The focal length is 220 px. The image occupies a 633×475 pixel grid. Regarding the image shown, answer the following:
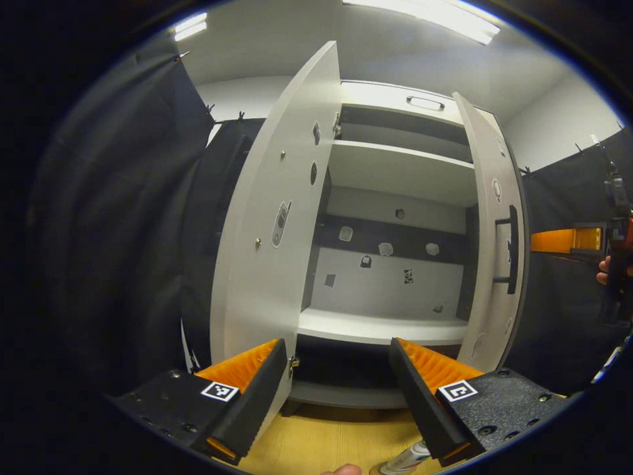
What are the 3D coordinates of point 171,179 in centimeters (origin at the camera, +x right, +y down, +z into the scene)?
(-59.3, -26.3, 67.2)

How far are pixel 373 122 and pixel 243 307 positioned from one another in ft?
2.040

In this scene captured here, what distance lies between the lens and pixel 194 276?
0.785 meters

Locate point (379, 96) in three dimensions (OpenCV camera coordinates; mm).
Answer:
(162, -454, 450)

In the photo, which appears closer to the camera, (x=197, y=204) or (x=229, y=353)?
(x=229, y=353)

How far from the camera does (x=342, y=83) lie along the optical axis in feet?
1.590

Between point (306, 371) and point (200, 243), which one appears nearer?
point (306, 371)

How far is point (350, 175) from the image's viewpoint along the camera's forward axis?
1.959ft

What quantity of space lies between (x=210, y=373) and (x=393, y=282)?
0.614 m

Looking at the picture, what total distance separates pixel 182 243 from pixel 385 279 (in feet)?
2.646

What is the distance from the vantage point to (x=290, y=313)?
297mm

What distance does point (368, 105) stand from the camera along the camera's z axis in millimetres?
447

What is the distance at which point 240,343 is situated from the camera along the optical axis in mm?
147

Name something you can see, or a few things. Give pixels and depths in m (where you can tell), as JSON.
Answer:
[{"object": "pale bottle", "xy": [406, 459]}, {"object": "white cabinet", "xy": [382, 178], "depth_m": 0.571}, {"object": "wooden tabletop", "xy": [329, 436]}]

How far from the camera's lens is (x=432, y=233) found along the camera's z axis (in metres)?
0.616

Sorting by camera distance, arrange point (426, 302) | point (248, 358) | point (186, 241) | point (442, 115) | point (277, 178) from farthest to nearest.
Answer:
point (186, 241) → point (426, 302) → point (442, 115) → point (277, 178) → point (248, 358)

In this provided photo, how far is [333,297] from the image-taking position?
634mm

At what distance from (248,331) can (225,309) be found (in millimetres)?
50
